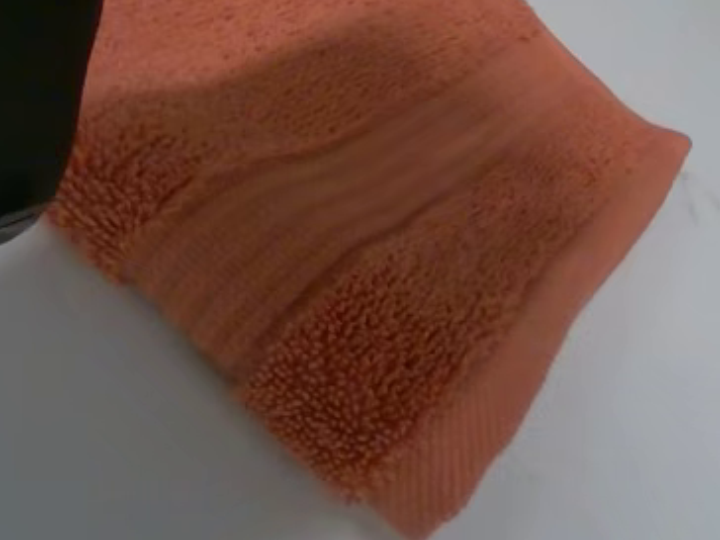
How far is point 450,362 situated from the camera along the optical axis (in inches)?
7.17

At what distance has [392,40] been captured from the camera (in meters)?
0.232

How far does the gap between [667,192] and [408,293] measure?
140 millimetres

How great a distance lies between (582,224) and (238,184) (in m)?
0.109

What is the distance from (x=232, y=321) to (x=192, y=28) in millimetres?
80

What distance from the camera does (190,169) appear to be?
0.174 m

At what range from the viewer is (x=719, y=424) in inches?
8.89

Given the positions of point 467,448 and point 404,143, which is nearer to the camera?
point 467,448

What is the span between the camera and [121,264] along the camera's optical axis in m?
0.161

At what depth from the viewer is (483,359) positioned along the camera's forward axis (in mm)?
188

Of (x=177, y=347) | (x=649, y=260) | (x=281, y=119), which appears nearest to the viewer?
(x=177, y=347)

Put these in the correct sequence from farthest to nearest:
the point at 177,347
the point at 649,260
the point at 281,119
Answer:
1. the point at 649,260
2. the point at 281,119
3. the point at 177,347

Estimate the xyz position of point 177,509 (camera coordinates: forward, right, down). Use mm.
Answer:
(146, -31, 41)

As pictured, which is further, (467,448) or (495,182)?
(495,182)

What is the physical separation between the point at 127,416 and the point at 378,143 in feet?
0.316

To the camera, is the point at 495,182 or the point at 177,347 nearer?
the point at 177,347

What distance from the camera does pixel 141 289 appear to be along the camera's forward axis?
16.1 cm

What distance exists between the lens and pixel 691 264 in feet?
0.860

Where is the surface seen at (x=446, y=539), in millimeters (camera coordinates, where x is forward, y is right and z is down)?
(166, 18, 55)

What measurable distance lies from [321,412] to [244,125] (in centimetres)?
7.1

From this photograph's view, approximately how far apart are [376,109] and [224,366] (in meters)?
0.089

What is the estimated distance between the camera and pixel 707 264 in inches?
10.52

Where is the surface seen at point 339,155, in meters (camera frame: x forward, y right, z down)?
(0.200, -0.005, -0.030)
